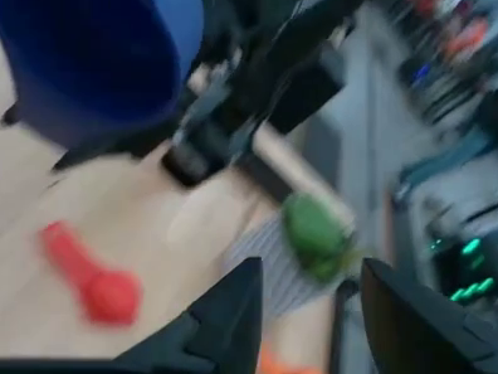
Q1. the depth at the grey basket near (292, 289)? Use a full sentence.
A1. The grey basket near (292, 289) sits 53.1 centimeters from the camera.

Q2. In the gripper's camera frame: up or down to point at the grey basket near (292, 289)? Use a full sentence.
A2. From the wrist cam's viewpoint, getting the tool on the grey basket near (292, 289) means going down.

